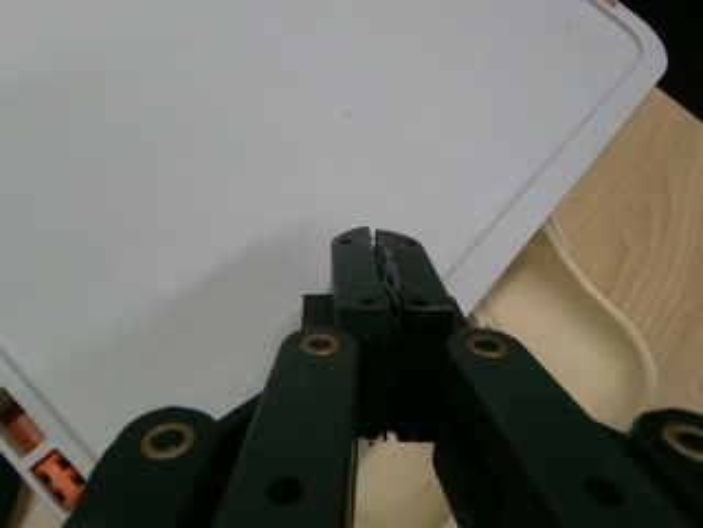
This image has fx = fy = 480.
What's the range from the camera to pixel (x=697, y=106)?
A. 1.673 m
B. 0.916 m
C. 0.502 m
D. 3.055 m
C
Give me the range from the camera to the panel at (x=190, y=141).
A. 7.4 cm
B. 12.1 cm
B
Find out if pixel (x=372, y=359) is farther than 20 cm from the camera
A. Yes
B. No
B
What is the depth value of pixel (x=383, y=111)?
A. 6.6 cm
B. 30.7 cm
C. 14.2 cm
C
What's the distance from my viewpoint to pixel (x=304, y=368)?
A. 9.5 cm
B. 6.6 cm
B
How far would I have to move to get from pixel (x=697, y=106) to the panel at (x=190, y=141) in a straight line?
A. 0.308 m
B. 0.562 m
B
